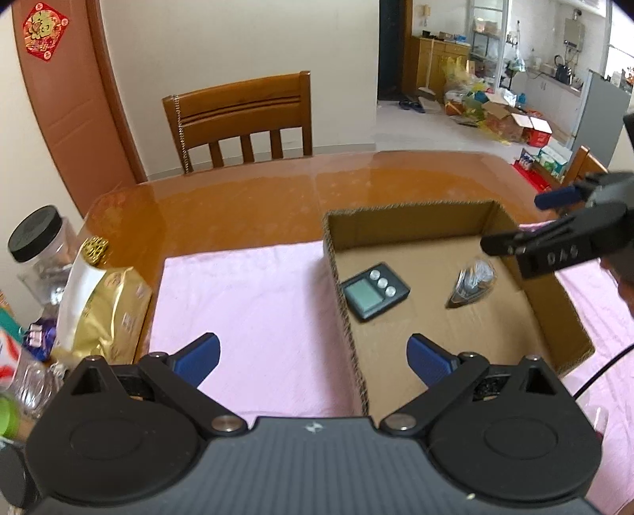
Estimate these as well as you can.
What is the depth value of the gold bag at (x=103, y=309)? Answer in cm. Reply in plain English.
The camera is 26.2 centimeters from the gold bag at (x=103, y=309).
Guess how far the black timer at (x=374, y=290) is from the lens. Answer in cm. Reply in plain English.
31.3 centimeters.
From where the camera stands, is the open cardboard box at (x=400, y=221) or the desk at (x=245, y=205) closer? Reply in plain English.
The open cardboard box sits closer.
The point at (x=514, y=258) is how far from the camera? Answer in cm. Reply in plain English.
Looks like 32.2 centimeters.
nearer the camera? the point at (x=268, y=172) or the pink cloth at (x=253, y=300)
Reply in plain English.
The pink cloth at (x=253, y=300) is closer to the camera.
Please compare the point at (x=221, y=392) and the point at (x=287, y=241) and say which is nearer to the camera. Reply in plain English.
Looks like the point at (x=221, y=392).
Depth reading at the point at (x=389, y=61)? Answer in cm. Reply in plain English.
Approximately 303.5 centimeters.
